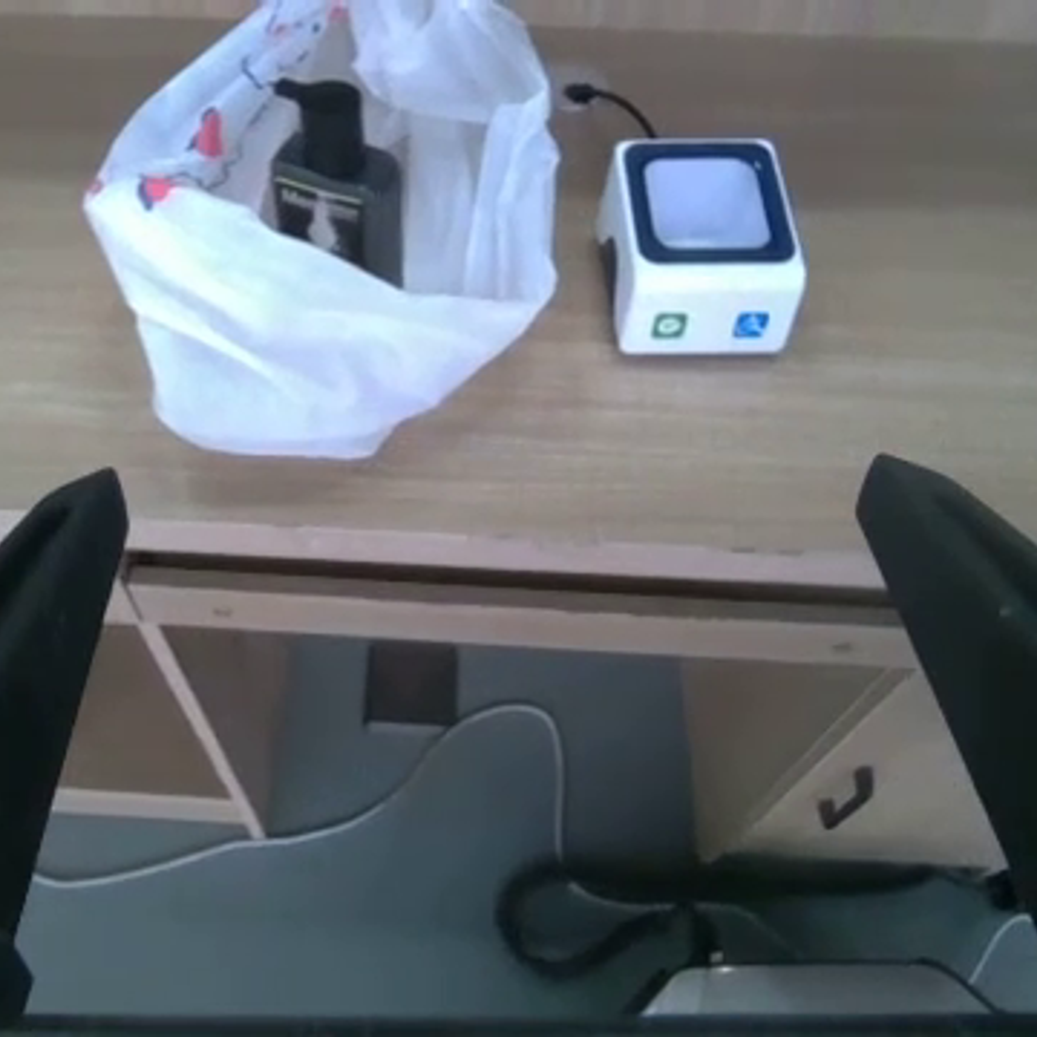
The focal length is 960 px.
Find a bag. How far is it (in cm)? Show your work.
Position in the image: (301, 355)
Opposite edges: (93, 229), (551, 229)
Span in pixels = 551 − 93 = 458 px
Actual span ≈ 23.9 cm
Distance from the camera = focal length × actual span ÷ span in pixels = 960 × 23.9 ÷ 458 = 50.1 cm
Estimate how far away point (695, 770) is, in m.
1.11
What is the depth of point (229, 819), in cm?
110.7
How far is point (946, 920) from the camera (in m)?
1.05
